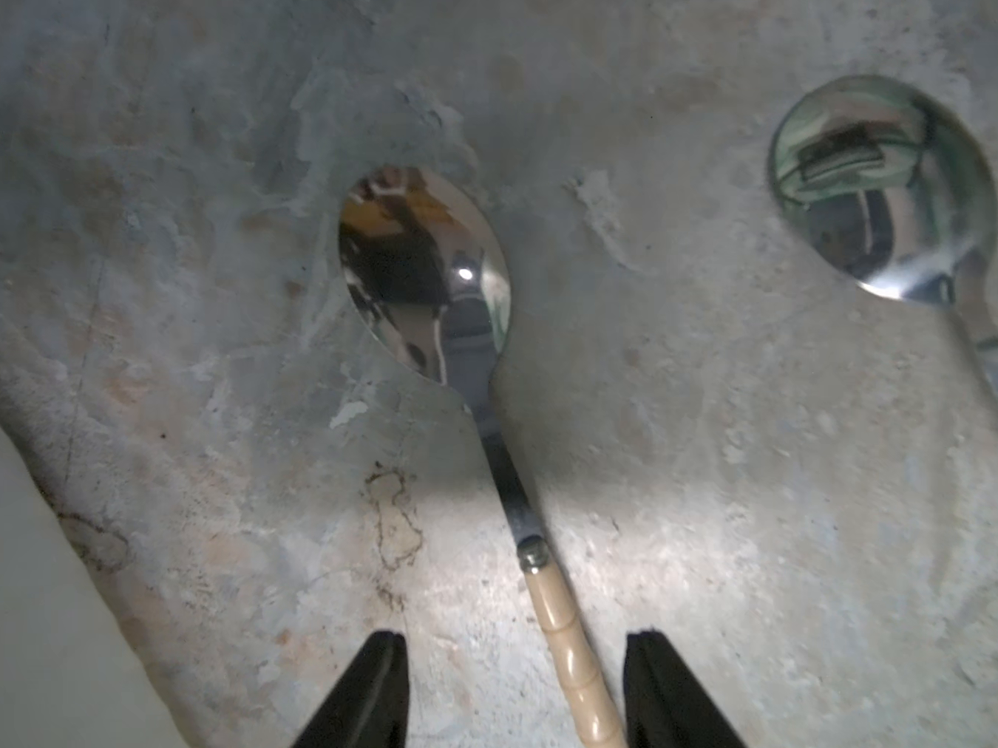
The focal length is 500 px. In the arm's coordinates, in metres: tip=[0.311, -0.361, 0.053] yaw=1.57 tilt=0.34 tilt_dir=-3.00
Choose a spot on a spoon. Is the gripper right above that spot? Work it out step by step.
Spoon: pixel (881, 180)
Going straight down, the gripper lands at: (524, 549)
Gap right in the image ~ 0.086 m
Gap up in the image ~ 0.090 m
Image right, in the arm's axes = (cos(yaw), sin(yaw)) = (cos(1.57), sin(1.57)) = (0.001, 1.000)
Image up, in the arm's axes = (-sin(yaw), cos(yaw)) = (-1.000, 0.001)
Move = gap right * image right + gap up * image up = 0.086 * (0.001, 1.000) + 0.090 * (-1.000, 0.001) = (-0.090, 0.086) m
Goal = tip + move = (0.311, -0.361) + (-0.090, 0.086) = (0.221, -0.275) m
Length of the move = sqrt((-0.090)**2 + 0.086**2) = 0.124 m
Lined up (within 0.02 m)? 0.124 >= 0.02, so no
